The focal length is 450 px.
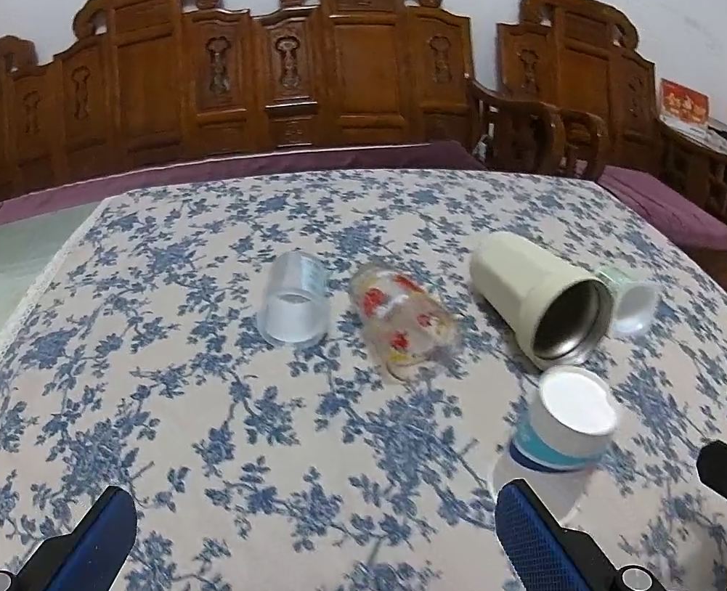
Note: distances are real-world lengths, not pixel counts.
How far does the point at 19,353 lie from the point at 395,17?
140.8 centimetres

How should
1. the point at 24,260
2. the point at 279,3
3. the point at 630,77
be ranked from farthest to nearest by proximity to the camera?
the point at 630,77 → the point at 279,3 → the point at 24,260

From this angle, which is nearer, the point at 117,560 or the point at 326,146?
the point at 117,560

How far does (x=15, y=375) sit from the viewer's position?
0.339m

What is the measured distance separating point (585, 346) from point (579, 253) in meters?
0.241

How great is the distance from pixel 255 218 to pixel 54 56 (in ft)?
4.230

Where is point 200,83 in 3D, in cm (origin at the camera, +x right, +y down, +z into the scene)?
(-49.8, -70.6, 126.3)

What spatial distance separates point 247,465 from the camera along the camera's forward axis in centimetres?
28.1

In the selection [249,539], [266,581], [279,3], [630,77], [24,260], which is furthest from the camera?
[630,77]

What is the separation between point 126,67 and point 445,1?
3.525 feet

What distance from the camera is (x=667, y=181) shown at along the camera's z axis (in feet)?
4.590

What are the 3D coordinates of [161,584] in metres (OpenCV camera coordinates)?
(-0.116, 0.166, 0.200)

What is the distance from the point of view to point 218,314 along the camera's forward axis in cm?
42.6

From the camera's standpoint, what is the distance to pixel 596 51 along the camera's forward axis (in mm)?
1334

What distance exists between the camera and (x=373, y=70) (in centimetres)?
132.0

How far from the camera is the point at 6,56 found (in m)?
1.078

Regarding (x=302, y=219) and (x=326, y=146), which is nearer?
(x=302, y=219)

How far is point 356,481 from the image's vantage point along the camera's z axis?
0.887 ft

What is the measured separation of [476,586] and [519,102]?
42.71 inches

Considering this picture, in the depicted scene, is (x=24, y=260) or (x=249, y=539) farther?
(x=24, y=260)

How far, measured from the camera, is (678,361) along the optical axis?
384 millimetres

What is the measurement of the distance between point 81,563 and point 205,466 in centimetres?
22.3

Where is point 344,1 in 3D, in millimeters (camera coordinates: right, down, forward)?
(-33, -964, 1227)
